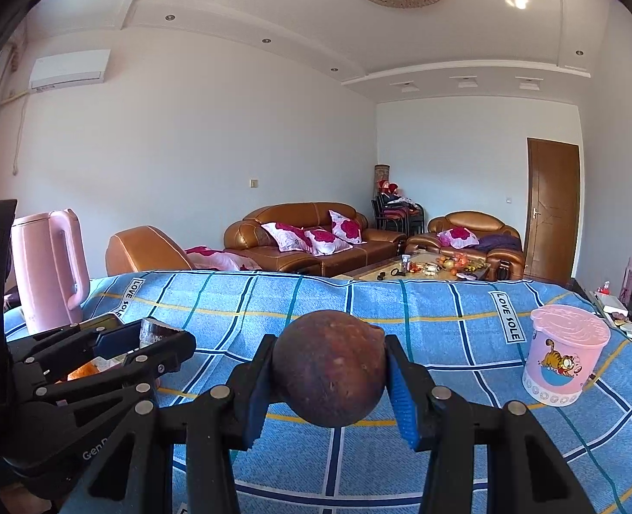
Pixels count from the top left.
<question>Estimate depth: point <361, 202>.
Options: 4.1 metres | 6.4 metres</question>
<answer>4.1 metres</answer>
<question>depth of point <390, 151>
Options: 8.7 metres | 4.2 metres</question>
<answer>4.2 metres</answer>
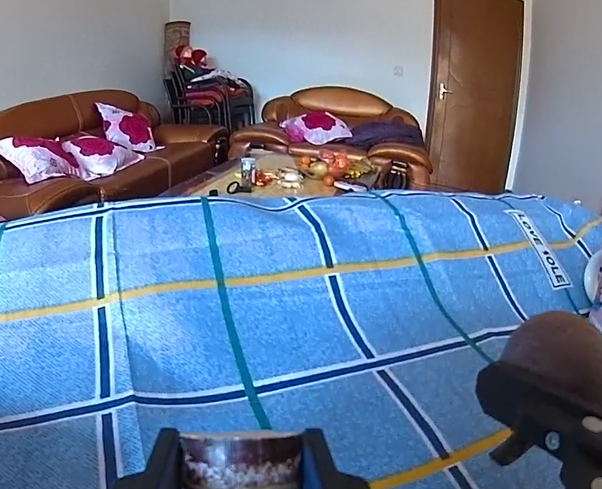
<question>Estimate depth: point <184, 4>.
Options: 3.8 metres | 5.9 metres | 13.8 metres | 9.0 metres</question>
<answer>3.8 metres</answer>
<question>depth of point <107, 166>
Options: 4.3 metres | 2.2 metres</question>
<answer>2.2 metres</answer>
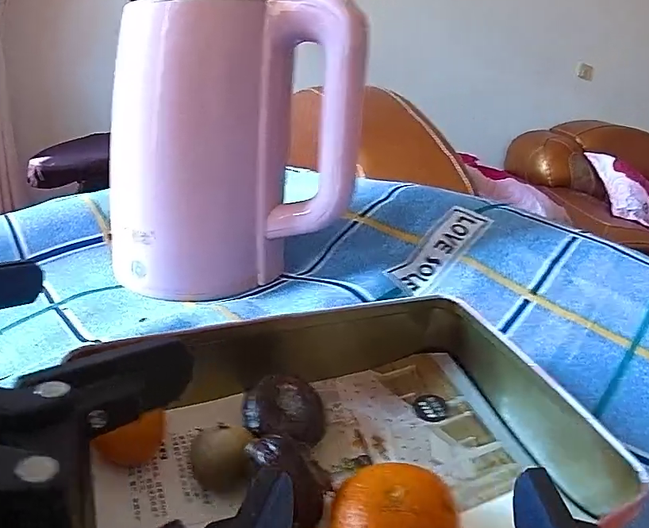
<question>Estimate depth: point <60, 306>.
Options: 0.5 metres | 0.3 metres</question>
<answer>0.3 metres</answer>
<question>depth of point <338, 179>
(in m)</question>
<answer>0.3 metres</answer>
